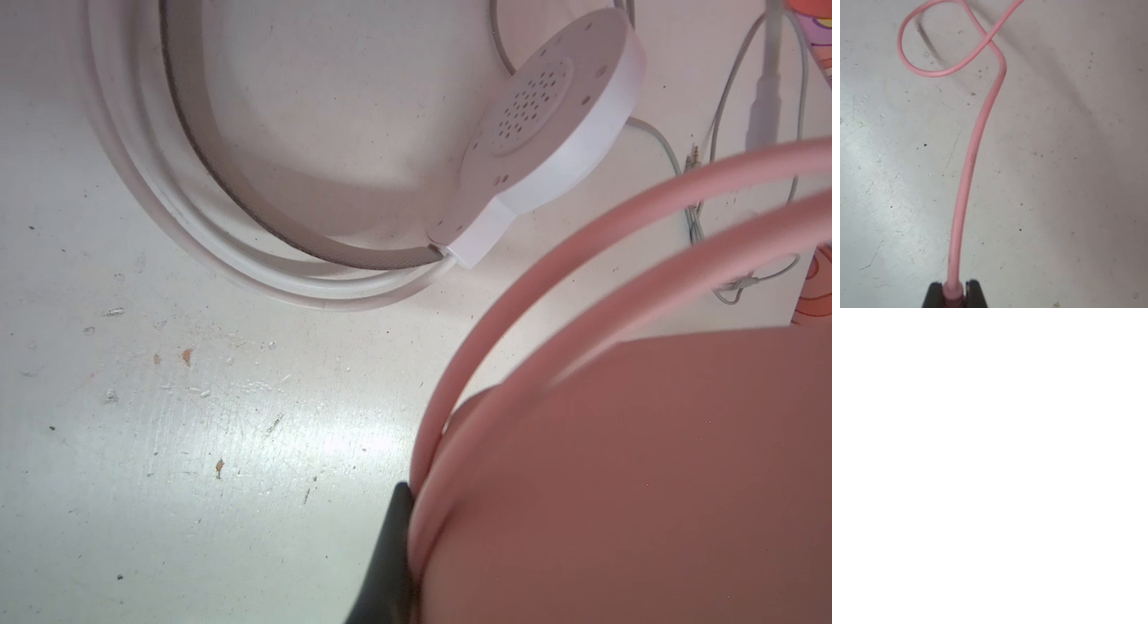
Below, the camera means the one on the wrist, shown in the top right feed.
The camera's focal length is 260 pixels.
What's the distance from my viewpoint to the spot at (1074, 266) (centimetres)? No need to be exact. Approximately 25cm.
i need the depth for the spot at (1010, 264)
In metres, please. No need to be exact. Looks like 0.24m.
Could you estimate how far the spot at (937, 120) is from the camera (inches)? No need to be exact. The spot at (937, 120) sits about 9in away.
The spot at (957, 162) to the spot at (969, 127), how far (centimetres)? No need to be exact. Roughly 3cm in a straight line.
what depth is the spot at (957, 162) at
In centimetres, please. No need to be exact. Maybe 24cm.
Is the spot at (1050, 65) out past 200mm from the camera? yes
